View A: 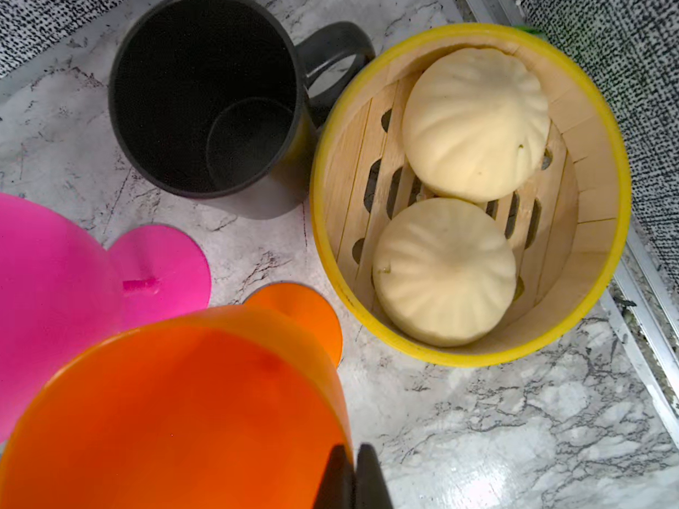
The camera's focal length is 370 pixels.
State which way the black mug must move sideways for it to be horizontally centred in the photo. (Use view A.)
Right.

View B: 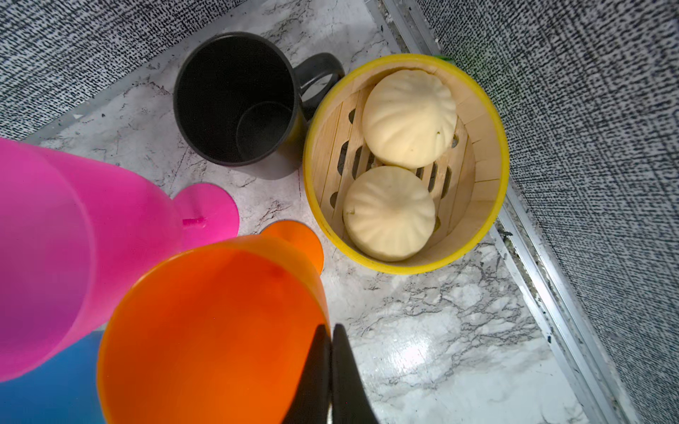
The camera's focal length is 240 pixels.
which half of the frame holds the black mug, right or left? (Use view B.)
Left.

